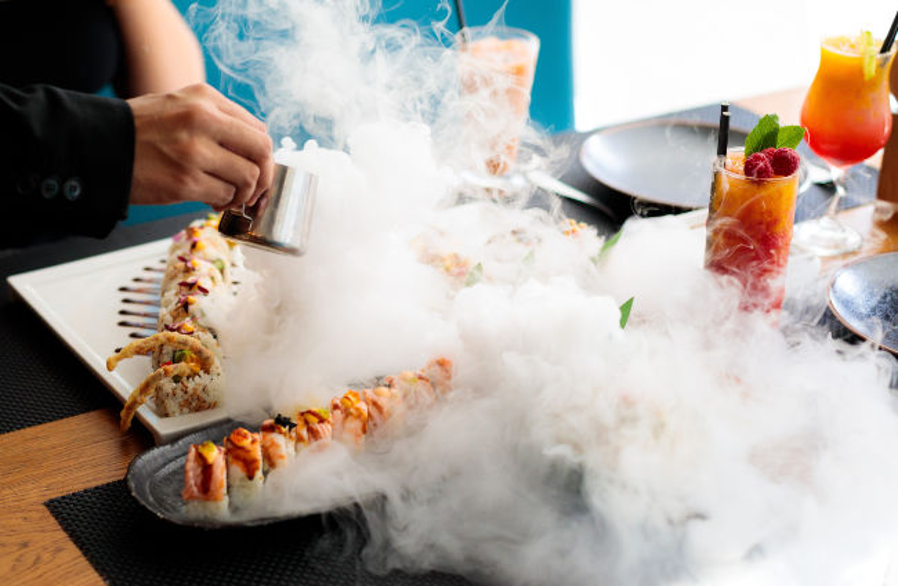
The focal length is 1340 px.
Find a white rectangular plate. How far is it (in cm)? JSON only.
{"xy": [98, 318], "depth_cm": 111.7}
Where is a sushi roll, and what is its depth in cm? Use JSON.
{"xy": [181, 325], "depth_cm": 103.2}
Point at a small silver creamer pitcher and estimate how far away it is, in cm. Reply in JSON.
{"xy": [276, 214], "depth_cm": 95.5}
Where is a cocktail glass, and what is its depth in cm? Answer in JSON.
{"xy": [844, 131], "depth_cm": 118.3}
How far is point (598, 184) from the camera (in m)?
1.318
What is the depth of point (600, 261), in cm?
109.8
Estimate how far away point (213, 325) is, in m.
1.053
